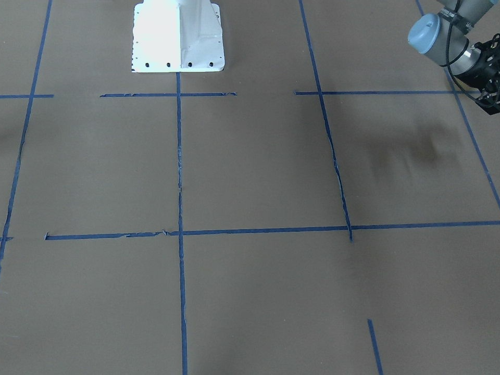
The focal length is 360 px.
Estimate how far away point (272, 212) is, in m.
0.870
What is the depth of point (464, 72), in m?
0.833
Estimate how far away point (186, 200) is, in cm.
87.2
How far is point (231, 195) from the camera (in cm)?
87.9
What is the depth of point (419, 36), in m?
0.805
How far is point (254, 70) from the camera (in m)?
1.052
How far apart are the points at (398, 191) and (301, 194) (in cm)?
25.1
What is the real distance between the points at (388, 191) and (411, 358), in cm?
38.0
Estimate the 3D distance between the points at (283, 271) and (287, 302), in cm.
6.9
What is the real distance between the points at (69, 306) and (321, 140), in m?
0.735
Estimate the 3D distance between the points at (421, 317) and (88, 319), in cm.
71.4
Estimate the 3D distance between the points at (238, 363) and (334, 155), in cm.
55.9
